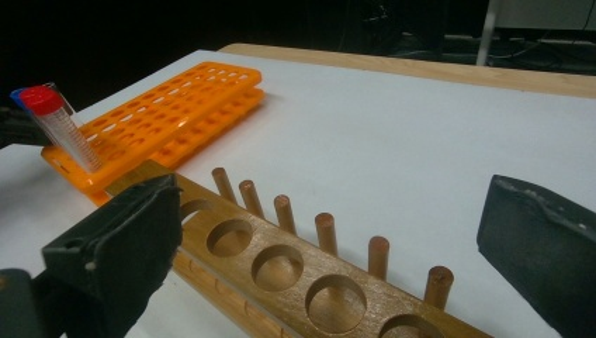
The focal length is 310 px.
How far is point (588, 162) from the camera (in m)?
0.254
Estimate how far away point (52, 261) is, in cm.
5.5
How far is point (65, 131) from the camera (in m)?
0.250
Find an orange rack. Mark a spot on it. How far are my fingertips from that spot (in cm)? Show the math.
Where the fingertips would meet: at (321, 192), depth ≈ 11.2 cm
Orange rack: at (167, 123), depth ≈ 33.6 cm
Forward = object depth − fingertip depth = 33.6 − 11.2 = 22.4 cm
Right of the fingertips ≈ -15.1 cm
Down from the fingertips ≈ -5.9 cm
Distance = √(forward² + right² + down²) = √(22.4² + (-15.1)² + (-5.9)²) = 27.7 cm
